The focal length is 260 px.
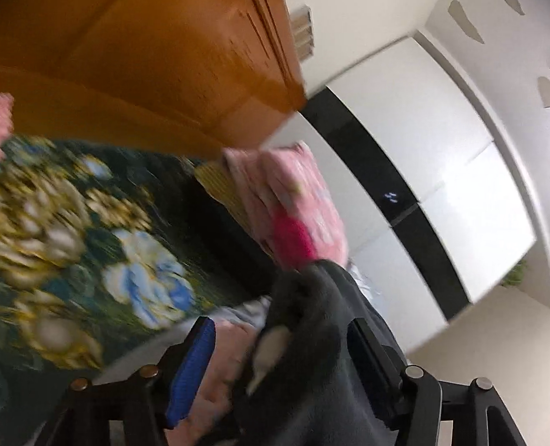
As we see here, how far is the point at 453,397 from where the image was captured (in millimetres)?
55

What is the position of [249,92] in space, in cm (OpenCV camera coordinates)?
(-9.6, -49.5, 87.5)

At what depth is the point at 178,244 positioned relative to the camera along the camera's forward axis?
56.8 centimetres

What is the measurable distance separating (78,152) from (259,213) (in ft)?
1.440

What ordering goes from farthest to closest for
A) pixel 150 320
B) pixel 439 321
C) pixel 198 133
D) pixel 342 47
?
pixel 439 321
pixel 342 47
pixel 198 133
pixel 150 320

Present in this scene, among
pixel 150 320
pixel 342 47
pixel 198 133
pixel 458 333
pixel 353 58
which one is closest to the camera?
pixel 150 320

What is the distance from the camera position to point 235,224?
2.116 ft

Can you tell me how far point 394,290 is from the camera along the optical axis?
1770mm

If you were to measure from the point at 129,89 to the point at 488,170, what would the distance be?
2.303 meters

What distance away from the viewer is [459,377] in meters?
2.006

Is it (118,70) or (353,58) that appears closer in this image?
(118,70)

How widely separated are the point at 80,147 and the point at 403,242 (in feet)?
6.284

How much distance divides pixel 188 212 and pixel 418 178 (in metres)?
1.637

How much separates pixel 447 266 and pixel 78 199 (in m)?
2.196

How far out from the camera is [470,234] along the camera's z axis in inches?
63.32

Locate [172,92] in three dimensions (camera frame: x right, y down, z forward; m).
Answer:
(-0.261, -0.343, 0.561)

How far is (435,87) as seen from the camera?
5.025ft

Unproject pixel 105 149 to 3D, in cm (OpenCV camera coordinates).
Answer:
(-40.8, -19.0, 50.5)

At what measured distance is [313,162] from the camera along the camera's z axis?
25.65 inches

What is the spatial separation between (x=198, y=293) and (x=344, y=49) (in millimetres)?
1637

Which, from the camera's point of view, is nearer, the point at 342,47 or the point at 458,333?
the point at 342,47

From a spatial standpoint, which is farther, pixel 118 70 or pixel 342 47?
pixel 342 47

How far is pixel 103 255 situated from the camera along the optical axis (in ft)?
1.143
